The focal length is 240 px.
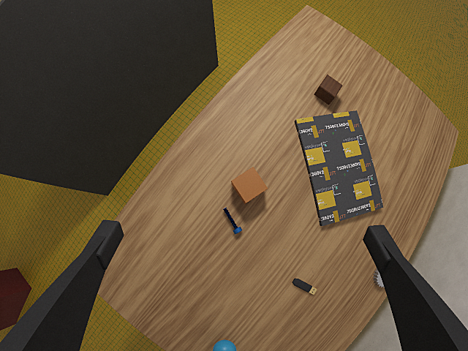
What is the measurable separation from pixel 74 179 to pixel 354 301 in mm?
921

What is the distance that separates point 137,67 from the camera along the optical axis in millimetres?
682

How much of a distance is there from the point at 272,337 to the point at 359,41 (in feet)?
2.27

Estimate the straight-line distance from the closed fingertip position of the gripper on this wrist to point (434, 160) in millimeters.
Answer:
587

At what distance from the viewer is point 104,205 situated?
3.447 feet

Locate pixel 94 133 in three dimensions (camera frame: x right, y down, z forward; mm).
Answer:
(-463, -141, 705)

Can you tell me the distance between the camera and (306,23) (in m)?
0.49

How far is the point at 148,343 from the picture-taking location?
3.091 feet

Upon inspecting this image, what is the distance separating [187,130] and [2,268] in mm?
1647

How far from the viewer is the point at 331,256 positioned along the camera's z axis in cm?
41.0

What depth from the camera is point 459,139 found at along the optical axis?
1.11 meters

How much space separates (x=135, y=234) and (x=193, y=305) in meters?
0.17

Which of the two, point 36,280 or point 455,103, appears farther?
point 455,103

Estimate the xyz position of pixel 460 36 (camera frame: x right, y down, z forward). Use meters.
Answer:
(2.103, -1.288, 1.284)

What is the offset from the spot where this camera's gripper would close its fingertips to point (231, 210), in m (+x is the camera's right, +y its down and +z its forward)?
(-0.008, 0.038, 0.327)

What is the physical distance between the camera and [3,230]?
3.337 feet

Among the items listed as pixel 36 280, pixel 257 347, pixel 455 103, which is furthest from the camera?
pixel 455 103

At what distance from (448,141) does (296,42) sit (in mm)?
465

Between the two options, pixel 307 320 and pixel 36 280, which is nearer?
pixel 307 320

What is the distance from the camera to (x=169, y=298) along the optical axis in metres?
0.40

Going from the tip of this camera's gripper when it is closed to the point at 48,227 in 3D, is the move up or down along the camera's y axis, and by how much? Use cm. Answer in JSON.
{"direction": "down", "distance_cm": 25.7}

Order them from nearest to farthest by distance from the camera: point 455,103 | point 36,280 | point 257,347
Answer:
point 257,347
point 36,280
point 455,103

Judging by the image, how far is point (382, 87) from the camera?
18.37 inches

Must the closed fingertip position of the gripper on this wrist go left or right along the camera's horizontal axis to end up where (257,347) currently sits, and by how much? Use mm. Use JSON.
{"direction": "right", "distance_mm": 41}

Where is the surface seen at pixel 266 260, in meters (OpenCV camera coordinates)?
(0.057, 0.150, 0.410)

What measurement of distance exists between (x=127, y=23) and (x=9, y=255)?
151.3 cm
